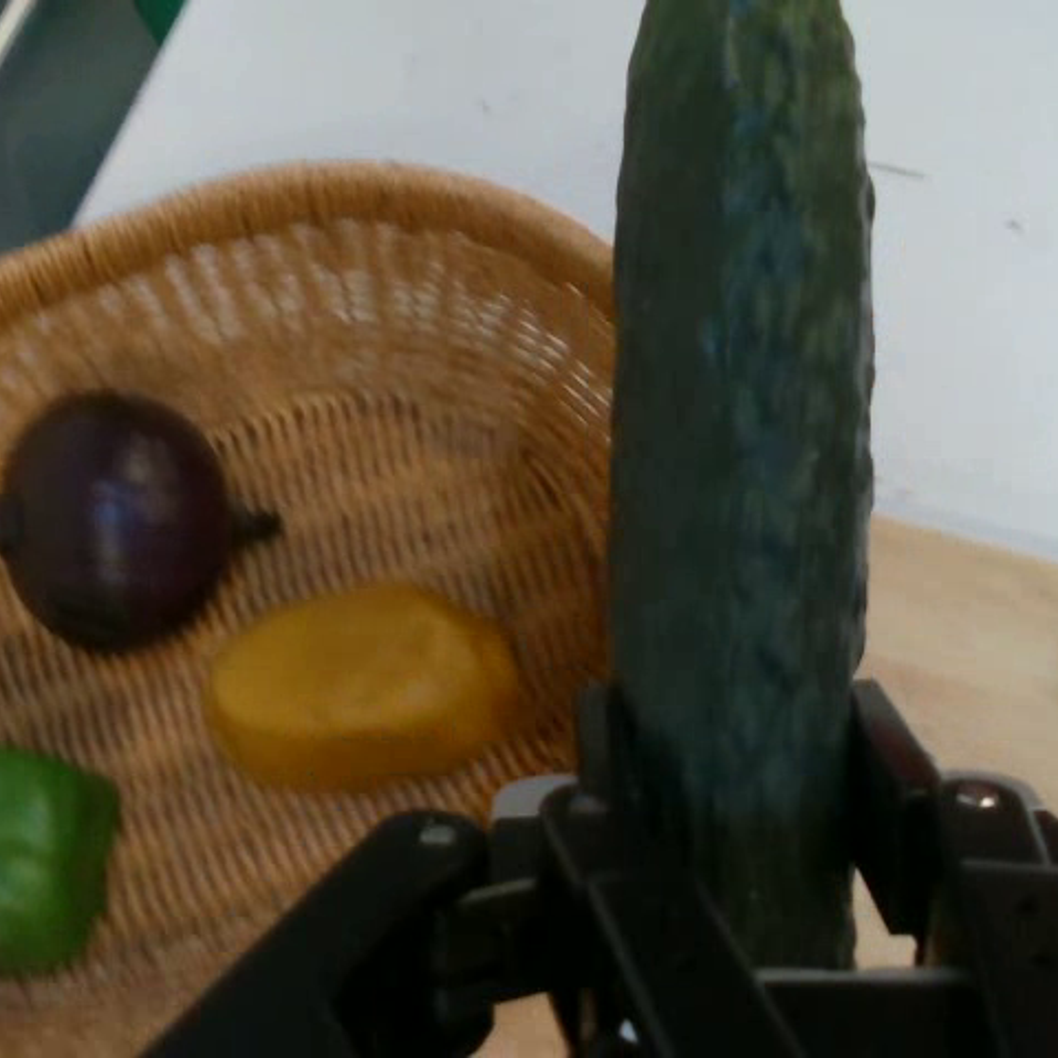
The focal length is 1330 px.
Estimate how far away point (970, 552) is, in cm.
41.7
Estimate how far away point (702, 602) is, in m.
0.157
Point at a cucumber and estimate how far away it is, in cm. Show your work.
Position in the image: (743, 369)
Edge pixels: (613, 479), (871, 484)
Span in pixels = √((871 - 613)² + (484 - 479)²) = 258 px
Real span ≈ 3.1 cm
Depth = focal length · real span / span in pixels = 1330 · 3.1 / 258 = 16.0 cm
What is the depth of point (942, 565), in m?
0.417
